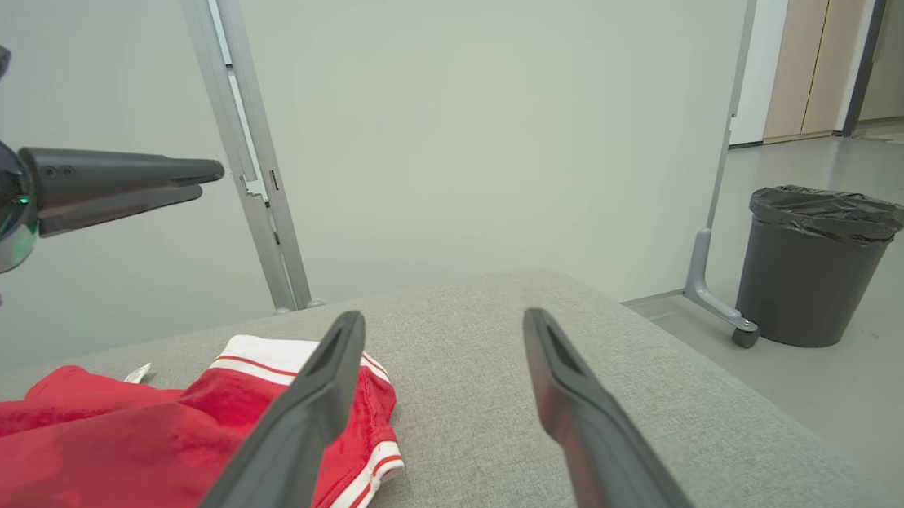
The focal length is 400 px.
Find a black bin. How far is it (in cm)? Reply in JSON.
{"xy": [822, 231], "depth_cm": 79.1}
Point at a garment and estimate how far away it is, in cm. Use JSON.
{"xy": [59, 479], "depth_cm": 22.9}
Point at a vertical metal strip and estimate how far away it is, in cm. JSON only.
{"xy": [249, 98], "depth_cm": 66.3}
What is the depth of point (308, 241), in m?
0.782
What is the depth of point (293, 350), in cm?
32.2
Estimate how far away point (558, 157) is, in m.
0.836
